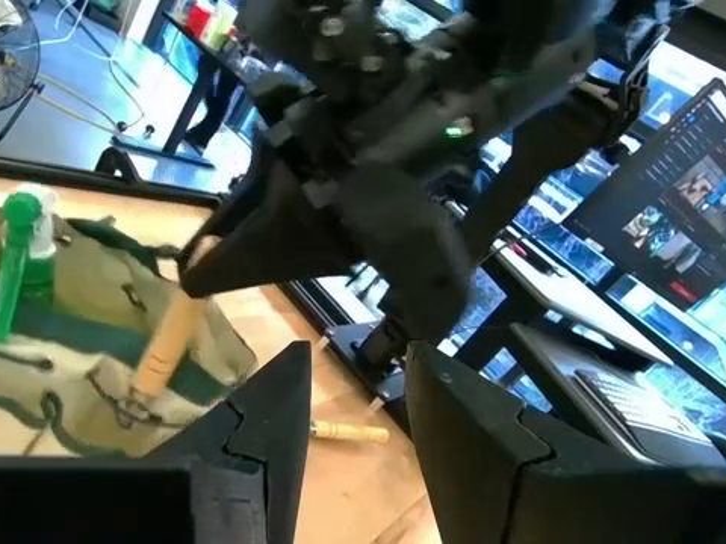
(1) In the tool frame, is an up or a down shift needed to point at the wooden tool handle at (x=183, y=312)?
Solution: down
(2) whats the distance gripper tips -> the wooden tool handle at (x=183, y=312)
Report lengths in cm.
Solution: 15.1 cm
